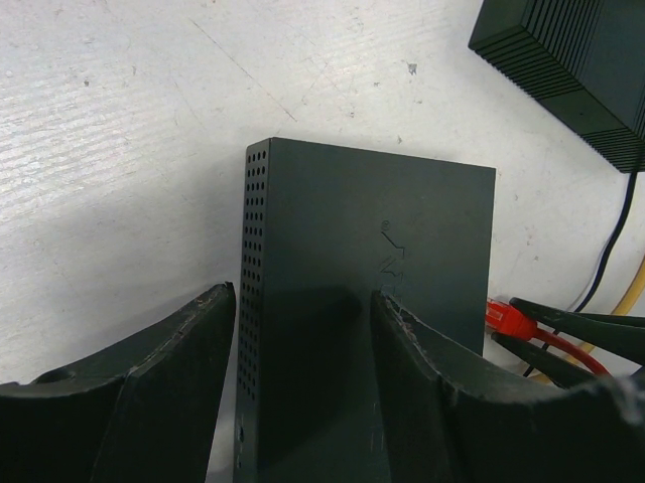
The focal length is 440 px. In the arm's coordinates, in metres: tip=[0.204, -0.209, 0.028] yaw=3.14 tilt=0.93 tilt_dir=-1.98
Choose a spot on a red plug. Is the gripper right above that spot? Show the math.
Red plug: at (505, 319)
Going straight down, the gripper lands at: (300, 296)
Error right in the picture ≈ 0.103 m
Error up in the picture ≈ -0.018 m
Picture right, in the arm's axes = (cos(yaw), sin(yaw)) = (cos(3.14), sin(3.14)) = (-1.000, 0.002)
Picture up, in the arm's axes = (-sin(yaw), cos(yaw)) = (-0.002, -1.000)
Move = error right × picture right + error up × picture up = 0.103 × (-1.000, 0.002) + (-0.018) × (-0.002, -1.000) = (-0.103, 0.018) m
Goal = tip + move = (0.204, -0.209) + (-0.103, 0.018) = (0.101, -0.191) m
Length of the move = √((-0.103)² + 0.018²) = 0.105 m
Lined up (within 0.02 m)? 0.105 ≥ 0.02, so no
